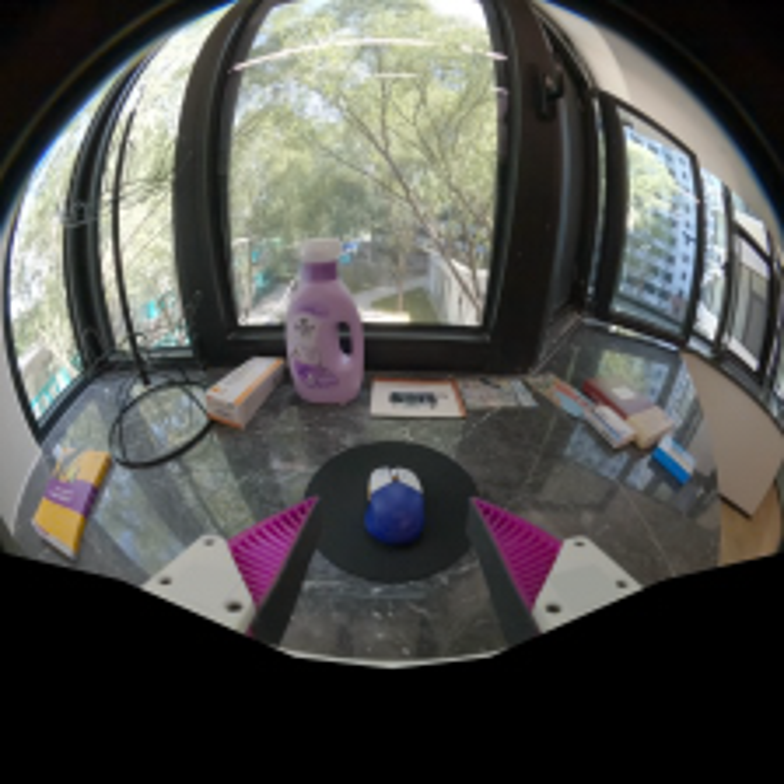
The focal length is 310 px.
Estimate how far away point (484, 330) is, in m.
0.61
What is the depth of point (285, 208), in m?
0.48
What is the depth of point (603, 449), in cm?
43.2
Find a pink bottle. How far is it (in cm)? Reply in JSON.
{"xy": [323, 372], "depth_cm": 48.7}
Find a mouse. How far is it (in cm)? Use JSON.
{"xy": [397, 498], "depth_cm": 30.6}
